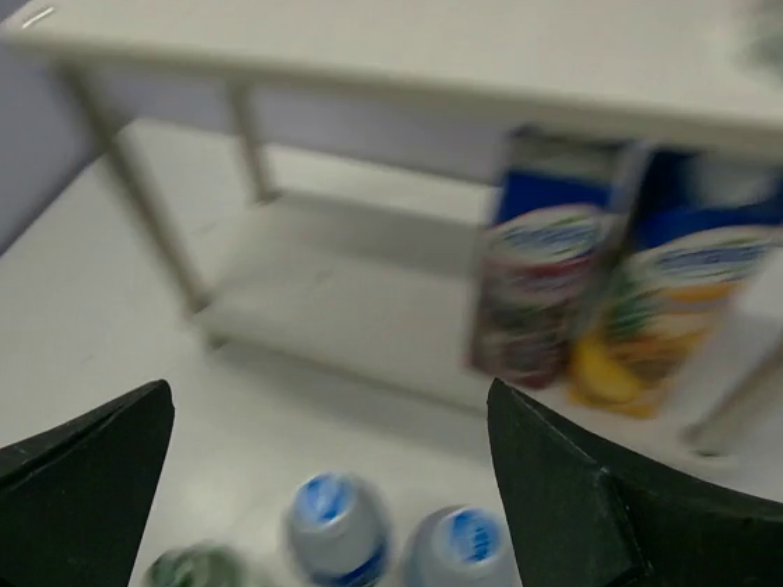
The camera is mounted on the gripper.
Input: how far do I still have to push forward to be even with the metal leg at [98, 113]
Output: Around 26.2 cm
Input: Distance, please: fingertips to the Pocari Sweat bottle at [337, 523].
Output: Around 15.5 cm
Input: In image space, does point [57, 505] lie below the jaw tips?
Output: Yes
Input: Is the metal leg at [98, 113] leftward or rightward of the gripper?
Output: Left
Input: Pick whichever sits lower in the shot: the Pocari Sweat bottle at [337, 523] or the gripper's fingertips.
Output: The Pocari Sweat bottle at [337, 523]
